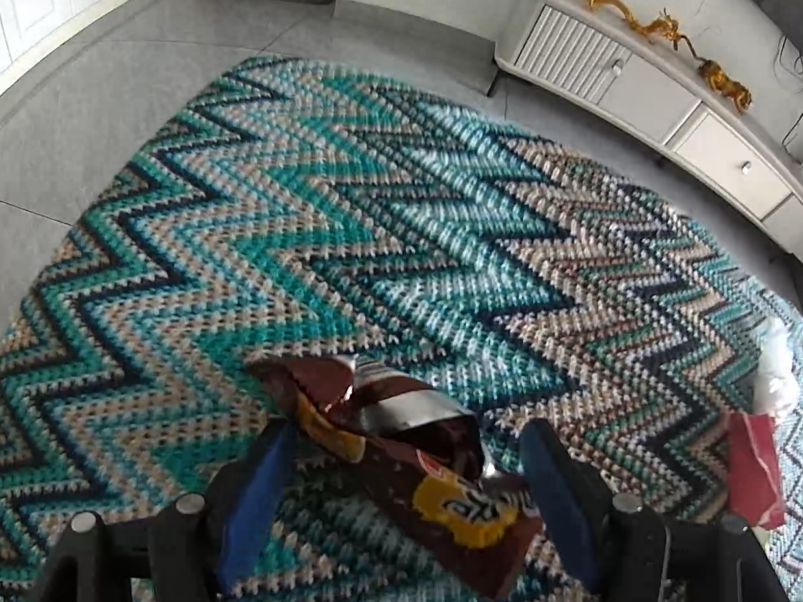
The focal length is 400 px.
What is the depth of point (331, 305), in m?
0.15
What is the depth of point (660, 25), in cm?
81.9
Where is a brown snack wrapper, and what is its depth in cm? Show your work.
Pixel: (406, 438)
Edges: (365, 490), (453, 401)
Span in pixels = sqrt((453 - 365)^2 + (490 - 401)^2) = 125 px
Actual span: about 3.6 cm
Depth = focal length * actual span / span in pixels = 400 * 3.6 / 125 = 11.5 cm
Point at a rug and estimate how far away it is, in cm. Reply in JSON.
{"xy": [315, 207], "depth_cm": 16.6}
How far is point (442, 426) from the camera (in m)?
0.11
